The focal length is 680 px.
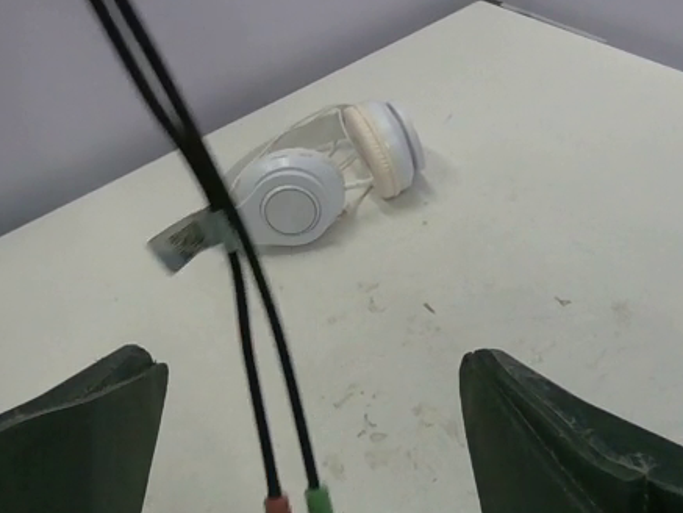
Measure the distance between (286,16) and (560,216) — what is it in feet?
1.40

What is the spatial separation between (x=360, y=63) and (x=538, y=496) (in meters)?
0.77

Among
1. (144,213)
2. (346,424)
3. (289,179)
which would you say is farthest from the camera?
(144,213)

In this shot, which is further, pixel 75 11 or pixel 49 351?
pixel 75 11

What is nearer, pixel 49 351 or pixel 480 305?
pixel 480 305

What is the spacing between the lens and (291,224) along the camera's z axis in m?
0.56

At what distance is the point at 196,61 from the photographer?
76.7cm

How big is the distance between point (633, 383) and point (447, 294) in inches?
5.60

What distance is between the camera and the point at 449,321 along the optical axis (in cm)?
48.0

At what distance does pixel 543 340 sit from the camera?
449 mm

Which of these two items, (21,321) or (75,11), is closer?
(21,321)

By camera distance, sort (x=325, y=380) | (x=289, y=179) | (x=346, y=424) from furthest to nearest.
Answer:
(x=289, y=179), (x=325, y=380), (x=346, y=424)

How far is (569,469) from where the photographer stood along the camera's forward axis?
8.6 cm

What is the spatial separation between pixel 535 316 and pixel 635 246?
0.10 metres

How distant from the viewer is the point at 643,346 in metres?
0.43

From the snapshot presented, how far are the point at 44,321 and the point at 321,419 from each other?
0.29 meters

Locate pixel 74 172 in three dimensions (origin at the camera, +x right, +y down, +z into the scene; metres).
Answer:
(-0.302, -0.094, 0.760)

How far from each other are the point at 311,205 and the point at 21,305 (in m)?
0.29

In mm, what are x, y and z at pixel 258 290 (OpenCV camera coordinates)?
(-65, 26, 530)

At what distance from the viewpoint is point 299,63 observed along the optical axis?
2.715ft

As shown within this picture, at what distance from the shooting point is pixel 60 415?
9.8 cm

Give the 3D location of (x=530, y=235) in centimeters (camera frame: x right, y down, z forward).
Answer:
(14.5, -1.6, 52.6)

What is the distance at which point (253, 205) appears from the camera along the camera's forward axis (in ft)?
1.80
